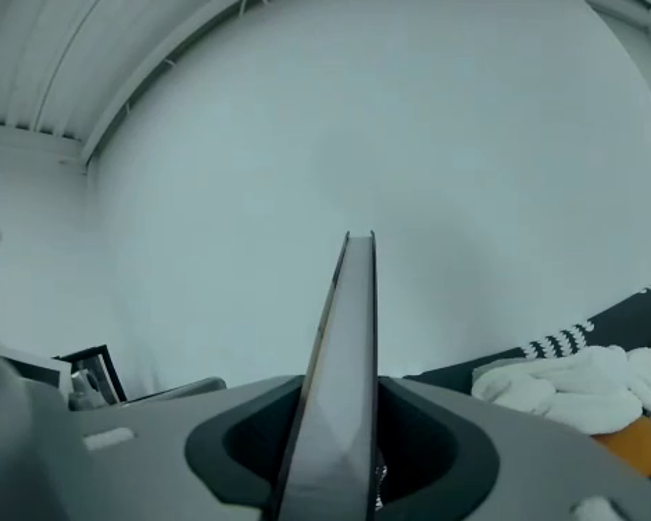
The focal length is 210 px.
In this image, which is closer: the point at <453, 142> or the point at <339, 84>? point at <453, 142>
In this image, which is closer: the point at <167, 161> or the point at <504, 125>? point at <504, 125>
In this image, which is closer: the point at <242, 145> or the point at <342, 203>? point at <342, 203>
How much distance lies between the point at <453, 142> and the point at <504, 125>, point to point? I need it in metres. Number only. 0.206
Camera-to-point at <537, 277> range? I need it in metres. Number only. 0.480
What's the length of the vector from the point at <242, 145> to the point at <167, 161>? I need it in metres. Number only. 0.564
How much distance lies between the point at <339, 84> and the point at <537, 277>, point to point? I need it in metres. Number only. 0.968
